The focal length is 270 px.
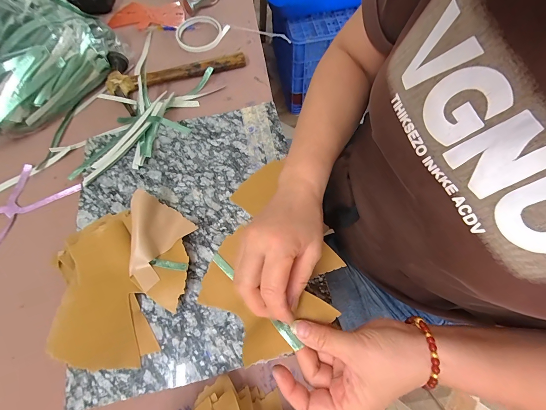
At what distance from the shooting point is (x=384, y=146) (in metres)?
0.262

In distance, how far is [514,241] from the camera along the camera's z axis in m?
0.171

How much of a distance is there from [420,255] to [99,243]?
0.361 meters

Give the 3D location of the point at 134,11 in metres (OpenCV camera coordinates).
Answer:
(-0.292, -0.406, 0.558)

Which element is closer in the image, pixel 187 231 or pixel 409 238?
pixel 409 238

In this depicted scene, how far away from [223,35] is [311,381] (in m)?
0.576

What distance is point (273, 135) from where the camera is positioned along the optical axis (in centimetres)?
40.1

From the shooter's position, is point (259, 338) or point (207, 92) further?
point (207, 92)

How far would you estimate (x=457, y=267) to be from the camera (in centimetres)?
21.5

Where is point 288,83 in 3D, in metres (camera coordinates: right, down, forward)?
(0.073, -0.586, 1.292)

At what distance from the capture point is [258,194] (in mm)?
360

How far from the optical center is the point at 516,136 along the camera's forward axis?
0.165 metres

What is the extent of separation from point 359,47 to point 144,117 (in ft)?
1.039

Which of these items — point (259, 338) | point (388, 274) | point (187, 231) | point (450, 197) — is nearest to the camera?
point (450, 197)

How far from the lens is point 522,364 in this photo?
0.715ft

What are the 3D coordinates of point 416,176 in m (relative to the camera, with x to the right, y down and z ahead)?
(0.122, -0.024, 0.226)

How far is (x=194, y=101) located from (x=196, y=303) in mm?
326

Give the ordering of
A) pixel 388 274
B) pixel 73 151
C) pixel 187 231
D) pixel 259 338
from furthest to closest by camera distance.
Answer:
pixel 73 151, pixel 388 274, pixel 187 231, pixel 259 338

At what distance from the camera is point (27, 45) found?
1.232 ft

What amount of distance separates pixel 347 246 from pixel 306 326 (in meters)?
0.195

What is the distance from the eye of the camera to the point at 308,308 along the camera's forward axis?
0.255 m

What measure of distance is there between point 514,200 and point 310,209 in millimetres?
141

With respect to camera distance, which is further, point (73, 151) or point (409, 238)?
point (73, 151)
